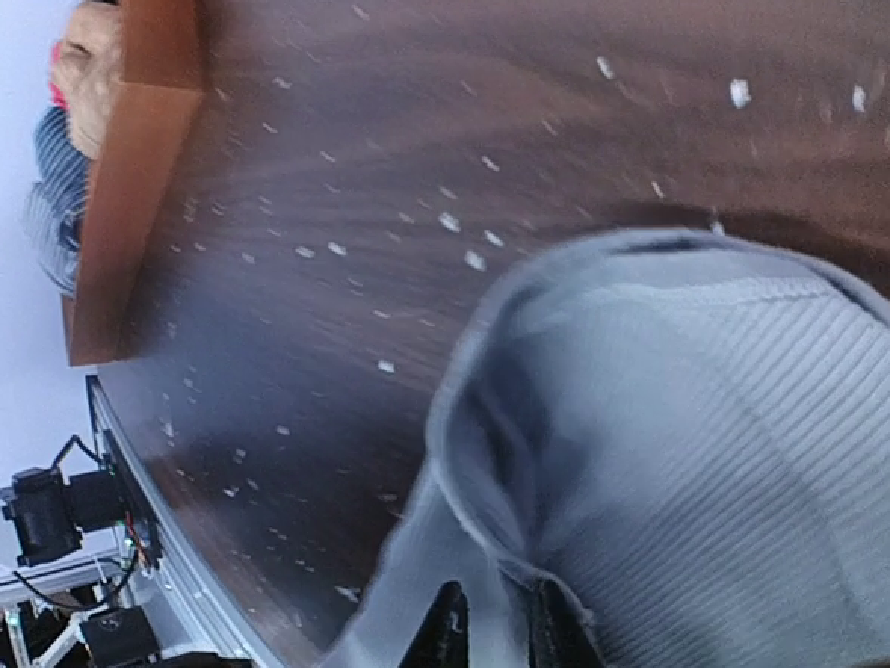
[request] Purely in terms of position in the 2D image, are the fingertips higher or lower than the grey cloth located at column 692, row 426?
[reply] lower
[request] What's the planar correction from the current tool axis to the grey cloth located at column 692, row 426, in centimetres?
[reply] 3.5 centimetres right and 3.7 centimetres up
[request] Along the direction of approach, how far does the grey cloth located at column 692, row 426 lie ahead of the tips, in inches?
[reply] 0.4 inches
